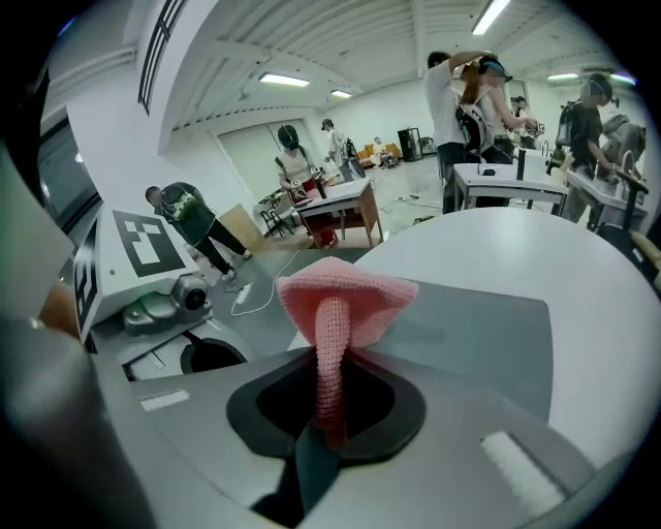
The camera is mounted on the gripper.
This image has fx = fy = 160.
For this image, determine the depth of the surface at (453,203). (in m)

About 1.16 metres.

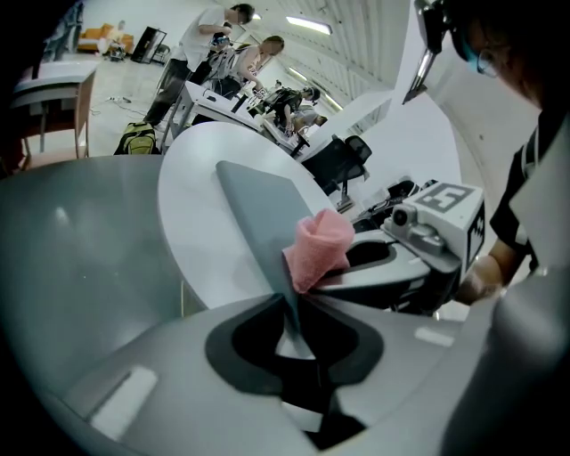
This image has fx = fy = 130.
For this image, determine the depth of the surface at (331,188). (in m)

About 1.13 metres.

